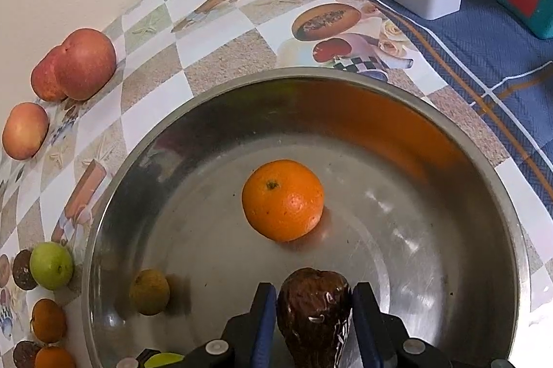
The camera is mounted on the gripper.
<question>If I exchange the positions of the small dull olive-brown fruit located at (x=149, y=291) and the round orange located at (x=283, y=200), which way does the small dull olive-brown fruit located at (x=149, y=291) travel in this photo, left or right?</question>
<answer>Right</answer>
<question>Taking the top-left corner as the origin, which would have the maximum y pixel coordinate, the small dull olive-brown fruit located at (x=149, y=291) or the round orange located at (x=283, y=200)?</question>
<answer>The small dull olive-brown fruit</answer>
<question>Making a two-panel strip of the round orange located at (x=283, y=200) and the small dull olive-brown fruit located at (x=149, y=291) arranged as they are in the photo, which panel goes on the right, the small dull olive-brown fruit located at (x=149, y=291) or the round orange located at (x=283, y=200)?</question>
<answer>The round orange</answer>
